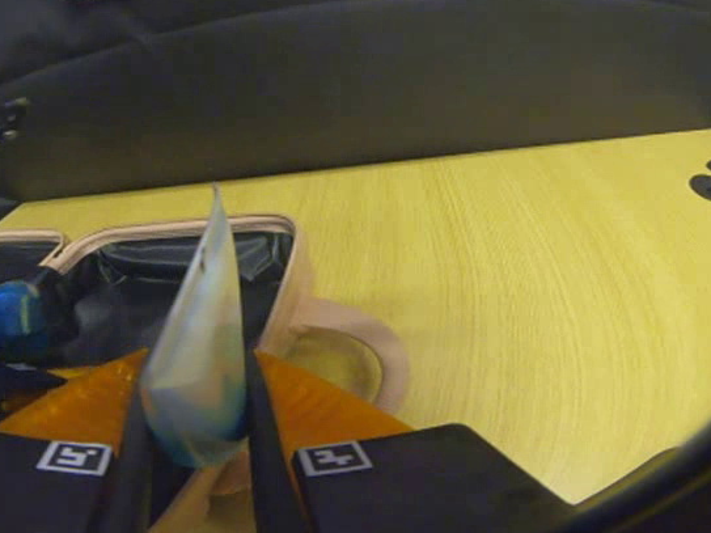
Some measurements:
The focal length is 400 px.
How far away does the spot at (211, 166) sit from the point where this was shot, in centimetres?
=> 44.4 centimetres
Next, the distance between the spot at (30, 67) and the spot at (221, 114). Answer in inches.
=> 9.1 inches
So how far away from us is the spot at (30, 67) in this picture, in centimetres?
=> 26.1 centimetres
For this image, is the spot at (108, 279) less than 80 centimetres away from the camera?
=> Yes
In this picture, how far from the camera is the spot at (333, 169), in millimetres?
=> 447 millimetres
